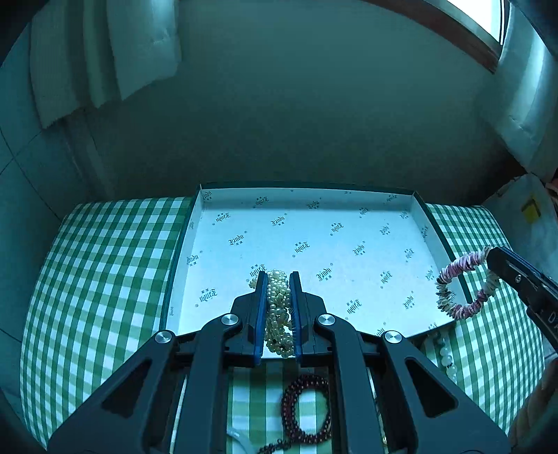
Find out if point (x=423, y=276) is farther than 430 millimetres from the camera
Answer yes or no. No
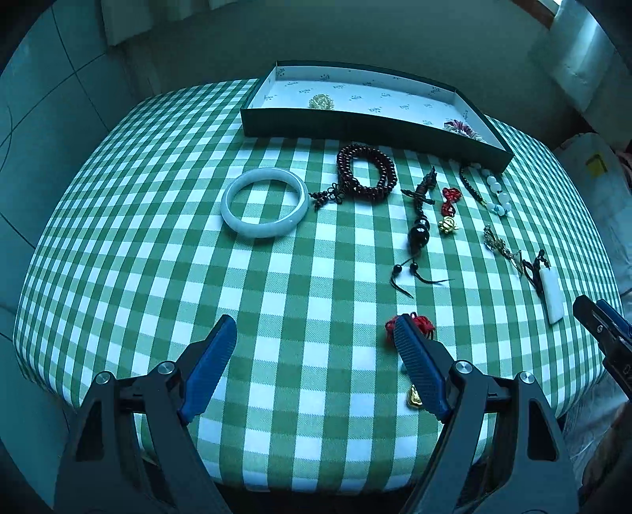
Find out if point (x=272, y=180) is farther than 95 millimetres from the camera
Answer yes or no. Yes
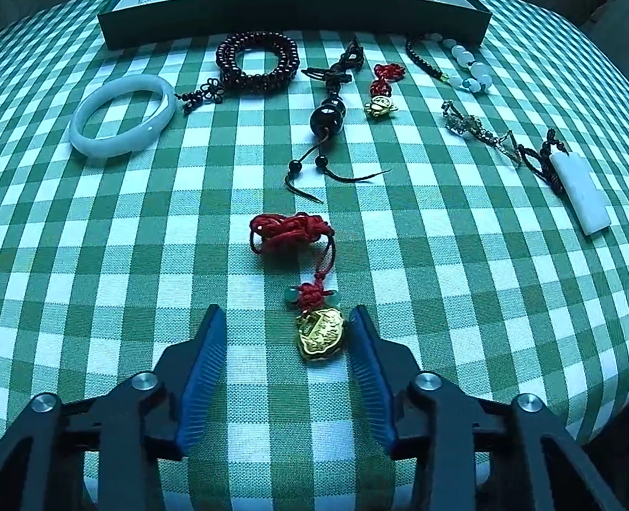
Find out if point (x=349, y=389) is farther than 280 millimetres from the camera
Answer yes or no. No
